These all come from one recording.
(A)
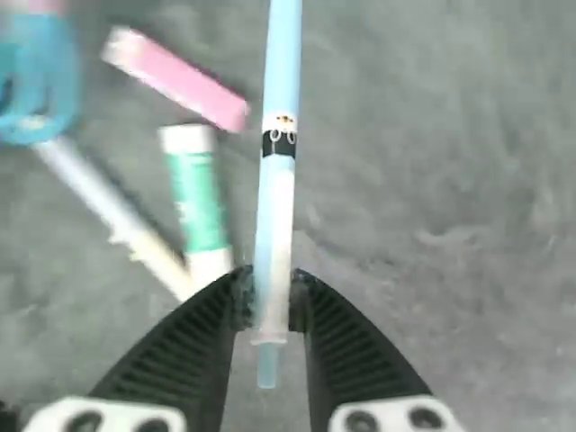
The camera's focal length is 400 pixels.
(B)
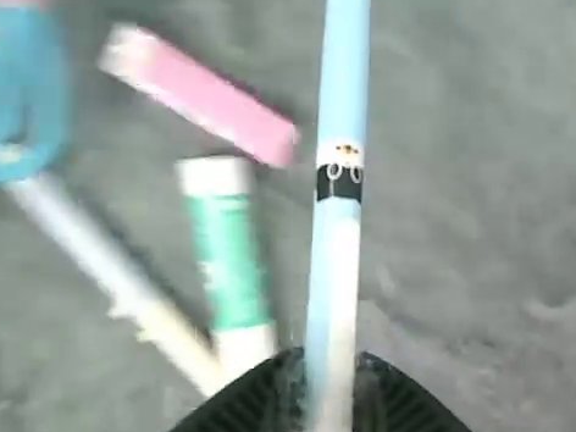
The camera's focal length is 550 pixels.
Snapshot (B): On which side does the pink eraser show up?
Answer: left
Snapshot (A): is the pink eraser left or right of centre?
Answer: left
